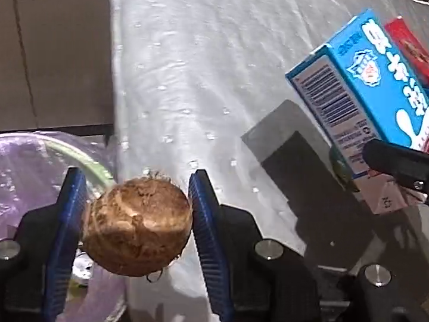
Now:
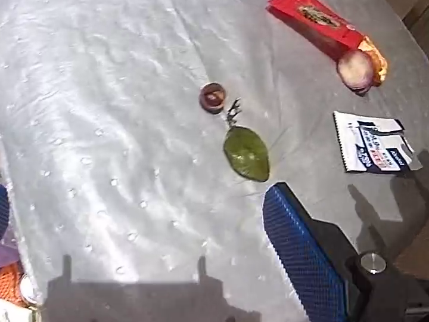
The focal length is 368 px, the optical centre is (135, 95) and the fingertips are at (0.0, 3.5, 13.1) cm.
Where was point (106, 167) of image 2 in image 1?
[229, 146]
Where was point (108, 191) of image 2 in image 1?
[228, 169]
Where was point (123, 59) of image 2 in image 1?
[252, 47]
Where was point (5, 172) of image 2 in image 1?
[122, 130]
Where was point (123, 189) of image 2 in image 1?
[240, 171]
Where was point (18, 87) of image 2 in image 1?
[149, 49]
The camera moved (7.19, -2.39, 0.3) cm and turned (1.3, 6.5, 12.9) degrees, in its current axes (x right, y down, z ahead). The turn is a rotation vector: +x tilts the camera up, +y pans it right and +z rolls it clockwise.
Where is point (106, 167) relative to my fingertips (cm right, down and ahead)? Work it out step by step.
Same point in image 1: (229, 146)
Lens distortion: small
Corrected for the turn = (229, 146) rotated by (-1.3, -6.5, -12.9) degrees = (196, 136)
Disparity in x = 196 - 106 = 90 px
Pixels from centre = 196 - 135 = 61 px
Depth = (focal length * move right - pixels from centre * move ahead) / disparity = (368 * 7.19 - 61 * 0.3) / 90 = (2645.92 - 18.3) / 90 = 2627.62 / 90 = 29.2 cm
Right of the camera ~ -2.3 cm
Down from the camera ~ 5.9 cm
Offset = (right, down, depth) - fingertips = (-2.3, 5.9, 29.2) - (0.0, 3.5, 13.1) = (-2.3, 2.4, 16.1) cm
Between the fingers? no
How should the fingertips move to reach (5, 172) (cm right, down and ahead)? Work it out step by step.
Same point in image 1: (122, 130)
Lens distortion: too large to triangulate
Depth ~ 28.4 cm
Right of the camera ~ -10.7 cm
Down from the camera ~ 6.4 cm
Offset = (right, down, depth) - fingertips = (-10.7, 6.4, 28.4) - (0.0, 3.5, 13.1) = (-10.7, 2.9, 15.3) cm
Between the fingers? no
